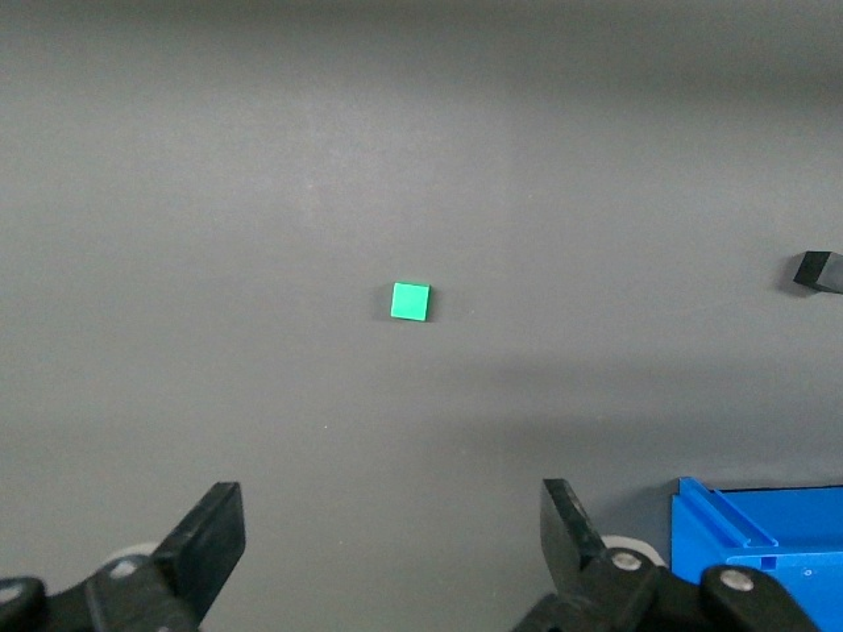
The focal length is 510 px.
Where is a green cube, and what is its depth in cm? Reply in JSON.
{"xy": [411, 302], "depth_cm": 52.8}
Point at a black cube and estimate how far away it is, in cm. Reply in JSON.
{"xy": [817, 271], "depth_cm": 50.8}
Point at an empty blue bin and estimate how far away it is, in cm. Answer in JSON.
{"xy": [758, 520], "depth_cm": 51.1}
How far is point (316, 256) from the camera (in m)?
0.55
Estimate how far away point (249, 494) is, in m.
0.60
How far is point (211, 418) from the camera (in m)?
0.58
